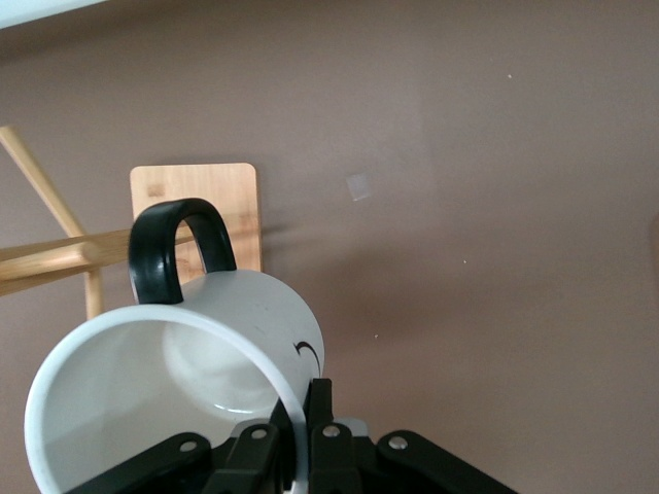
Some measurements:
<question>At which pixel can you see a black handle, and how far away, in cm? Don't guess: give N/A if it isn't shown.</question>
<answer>(170,247), 12.3 centimetres</answer>
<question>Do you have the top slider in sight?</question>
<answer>no</answer>
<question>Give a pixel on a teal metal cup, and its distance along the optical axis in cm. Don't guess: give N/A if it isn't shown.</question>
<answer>N/A</answer>
